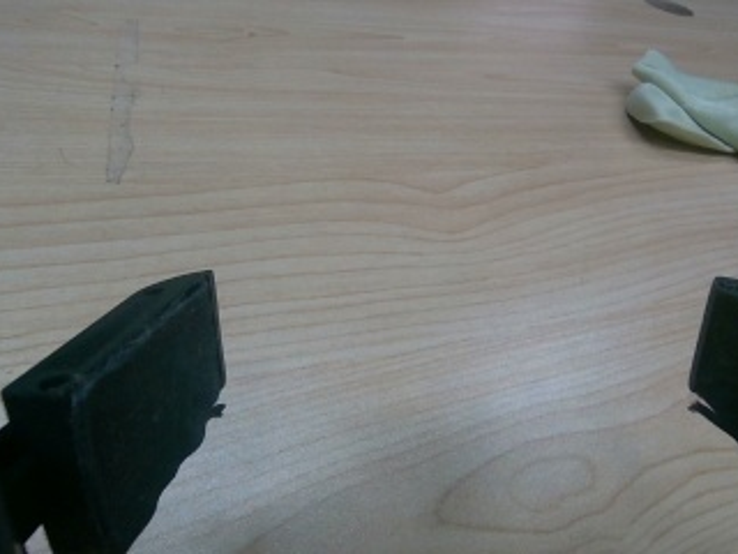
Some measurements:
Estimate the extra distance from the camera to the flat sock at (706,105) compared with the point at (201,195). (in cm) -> 8.3
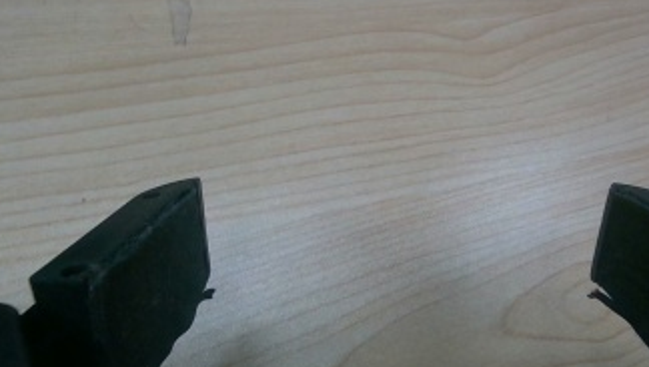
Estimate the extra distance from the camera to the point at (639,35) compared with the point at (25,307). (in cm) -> 7.9
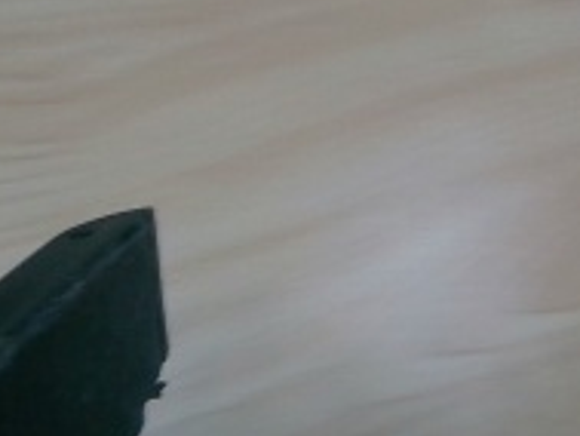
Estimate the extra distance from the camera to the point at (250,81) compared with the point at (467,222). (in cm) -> 3.1
